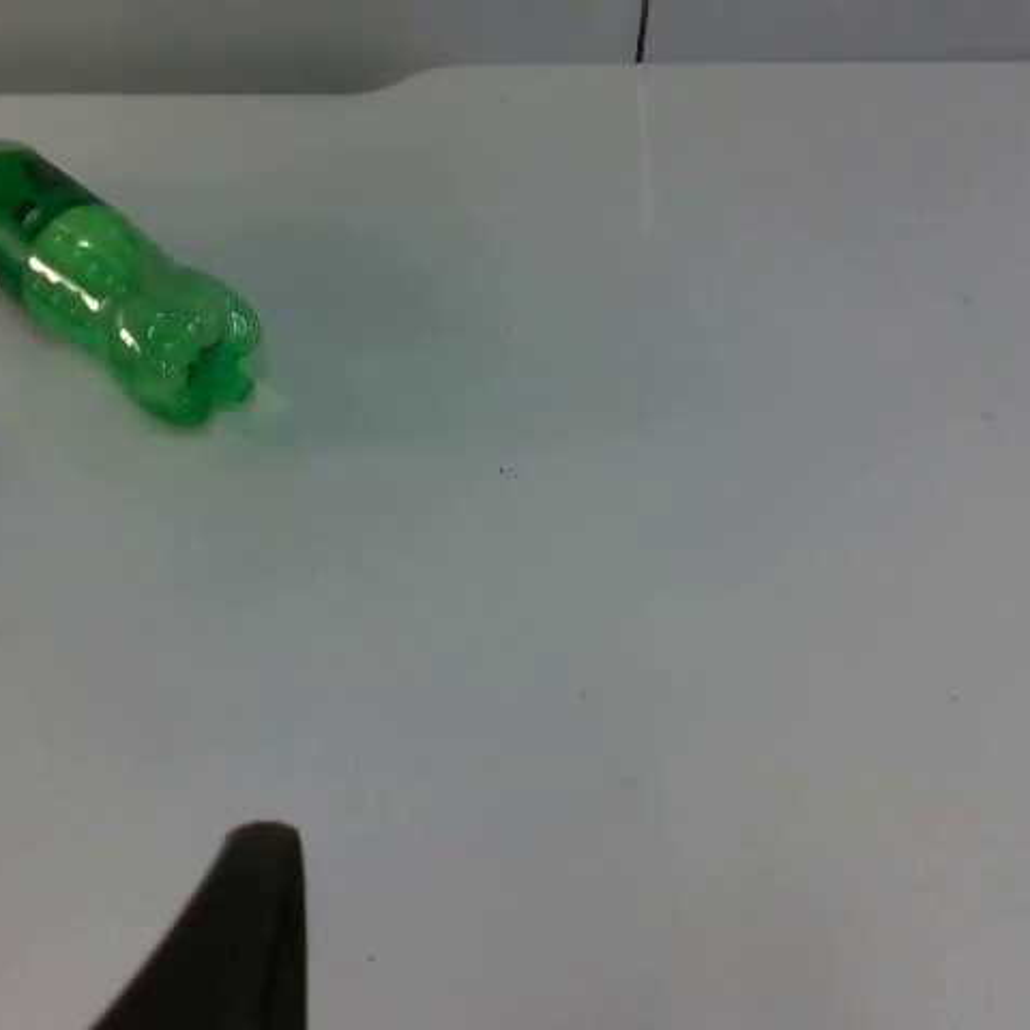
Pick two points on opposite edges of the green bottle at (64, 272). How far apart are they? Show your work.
Physical size ≈ 5.7 cm
Edge pixels: (33, 317), (110, 208)
Apparent size = √((110 - 33)² + (317 - 208)²) = 133 px
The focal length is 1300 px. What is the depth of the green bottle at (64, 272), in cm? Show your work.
Depth = focal length · physical size / apparent size = 1300 · 5.7 / 133 = 55.7 cm
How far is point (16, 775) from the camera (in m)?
0.45
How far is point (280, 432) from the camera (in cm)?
55.2
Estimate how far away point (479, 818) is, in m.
0.43
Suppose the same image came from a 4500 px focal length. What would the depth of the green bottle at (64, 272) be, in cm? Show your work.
Depth = focal length · physical size / apparent size = 4500 · 5.7 / 133 = 192.9 cm
